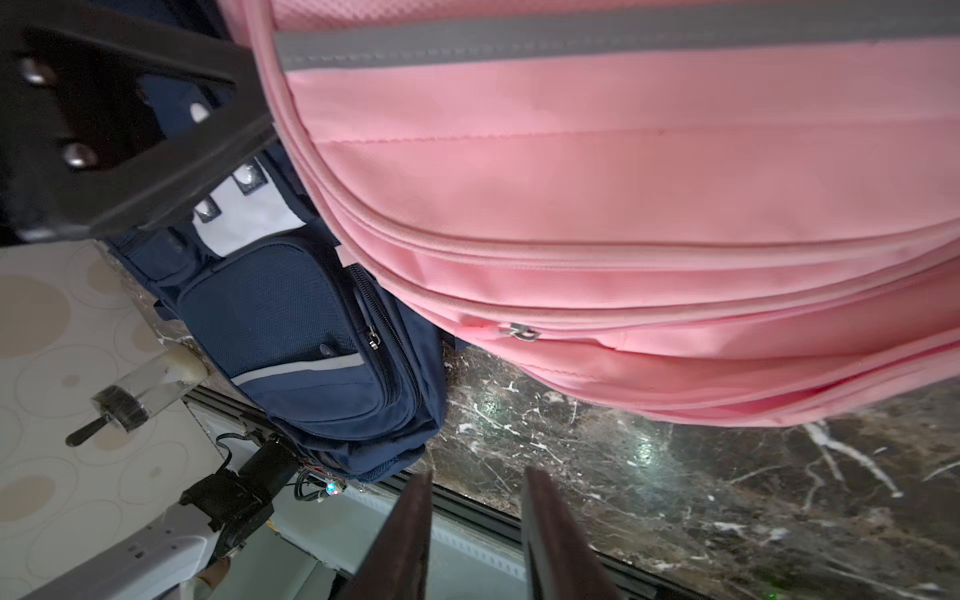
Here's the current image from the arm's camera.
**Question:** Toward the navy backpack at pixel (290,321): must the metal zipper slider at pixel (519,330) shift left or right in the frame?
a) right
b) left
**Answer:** b) left

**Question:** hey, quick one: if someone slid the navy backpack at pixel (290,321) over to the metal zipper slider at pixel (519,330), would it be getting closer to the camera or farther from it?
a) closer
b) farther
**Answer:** a) closer

